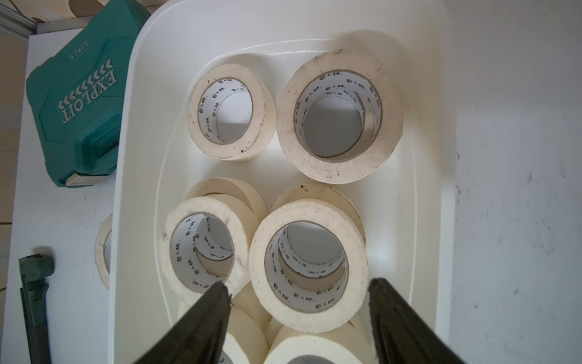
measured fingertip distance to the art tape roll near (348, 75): 18.3 centimeters
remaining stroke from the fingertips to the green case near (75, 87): 26.3 centimeters
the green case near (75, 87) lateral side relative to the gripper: Left
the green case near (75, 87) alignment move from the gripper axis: Left by 32.8 centimeters and up by 6.5 centimeters
